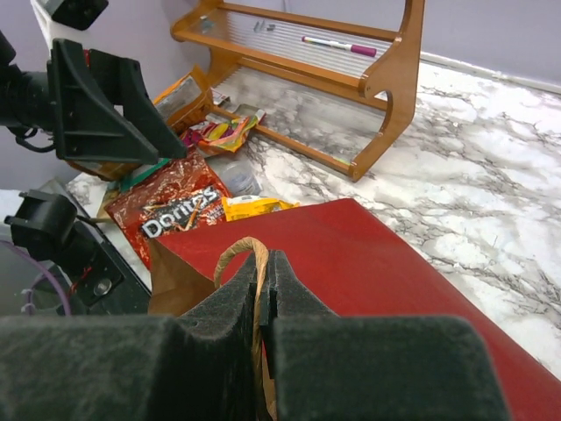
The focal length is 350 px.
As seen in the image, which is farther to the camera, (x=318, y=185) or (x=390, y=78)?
(x=318, y=185)

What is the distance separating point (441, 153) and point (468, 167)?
0.168 ft

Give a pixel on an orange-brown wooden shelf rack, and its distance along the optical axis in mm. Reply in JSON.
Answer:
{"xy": [386, 79], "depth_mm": 492}

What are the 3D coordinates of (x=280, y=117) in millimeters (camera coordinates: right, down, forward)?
(-4, -200, 727)

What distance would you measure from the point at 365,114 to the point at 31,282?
687 mm

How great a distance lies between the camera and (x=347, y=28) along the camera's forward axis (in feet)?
1.863

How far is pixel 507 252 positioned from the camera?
44.8 centimetres

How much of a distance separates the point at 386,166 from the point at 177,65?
0.577m

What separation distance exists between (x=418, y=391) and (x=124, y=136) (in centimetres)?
32.2

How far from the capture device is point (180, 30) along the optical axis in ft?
2.354

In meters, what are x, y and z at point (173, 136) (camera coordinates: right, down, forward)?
(-0.113, -0.079, 0.361)

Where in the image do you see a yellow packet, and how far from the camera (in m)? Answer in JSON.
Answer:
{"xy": [250, 206], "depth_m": 0.522}

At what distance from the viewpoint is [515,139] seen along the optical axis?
0.556 metres

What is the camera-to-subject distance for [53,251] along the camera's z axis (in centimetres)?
51.2

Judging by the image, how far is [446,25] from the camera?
69.0 centimetres

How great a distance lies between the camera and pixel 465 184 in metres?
0.526

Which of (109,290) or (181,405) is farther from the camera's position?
(109,290)

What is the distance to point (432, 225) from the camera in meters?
0.496

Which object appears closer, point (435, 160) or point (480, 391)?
point (480, 391)

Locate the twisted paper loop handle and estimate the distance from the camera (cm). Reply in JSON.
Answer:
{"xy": [261, 257], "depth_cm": 12.8}
